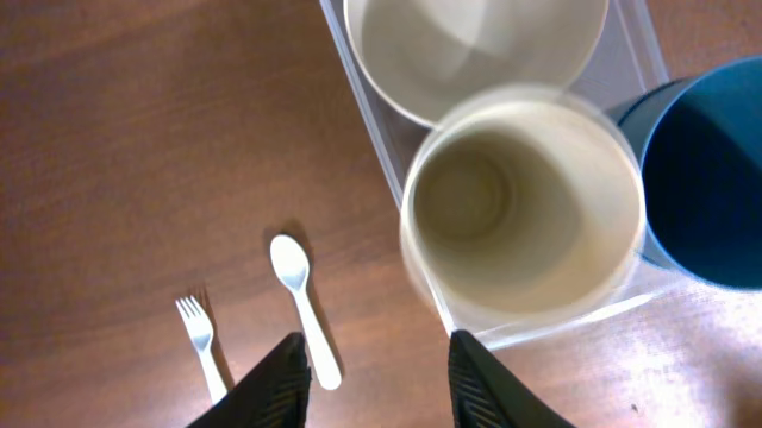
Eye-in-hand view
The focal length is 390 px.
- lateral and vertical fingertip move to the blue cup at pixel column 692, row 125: 16.8 cm right, then 2.5 cm up
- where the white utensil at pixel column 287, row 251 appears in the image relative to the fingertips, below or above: above
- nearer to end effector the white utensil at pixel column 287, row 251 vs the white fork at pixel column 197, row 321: the white utensil
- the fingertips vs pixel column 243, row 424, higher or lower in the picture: higher
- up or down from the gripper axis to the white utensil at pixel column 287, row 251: down
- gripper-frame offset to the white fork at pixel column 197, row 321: 18.5 cm left, then 19.3 cm down, then 22.7 cm forward
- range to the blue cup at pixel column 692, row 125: 20.6 cm
